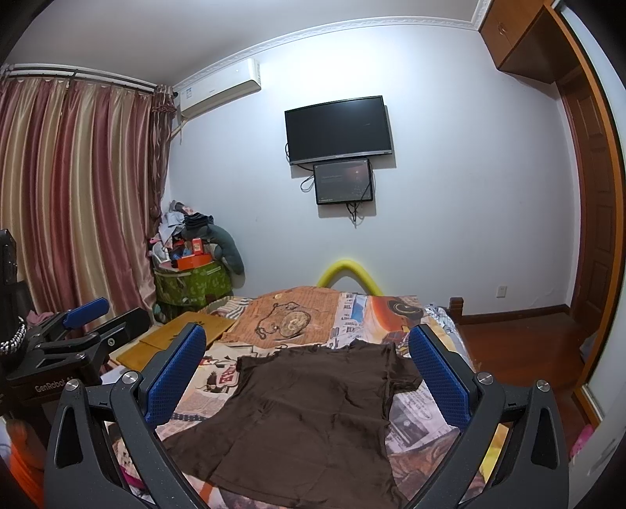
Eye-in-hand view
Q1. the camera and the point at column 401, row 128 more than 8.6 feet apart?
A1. No.

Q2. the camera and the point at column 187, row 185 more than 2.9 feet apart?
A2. Yes.

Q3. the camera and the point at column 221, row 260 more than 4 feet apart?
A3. Yes.

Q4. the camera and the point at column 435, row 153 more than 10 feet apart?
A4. No.

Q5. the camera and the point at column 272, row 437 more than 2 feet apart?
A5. No.

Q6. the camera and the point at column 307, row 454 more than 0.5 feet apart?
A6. Yes.

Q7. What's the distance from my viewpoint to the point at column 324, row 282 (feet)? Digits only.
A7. 5.7

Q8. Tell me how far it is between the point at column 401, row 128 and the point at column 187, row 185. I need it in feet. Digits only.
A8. 6.1

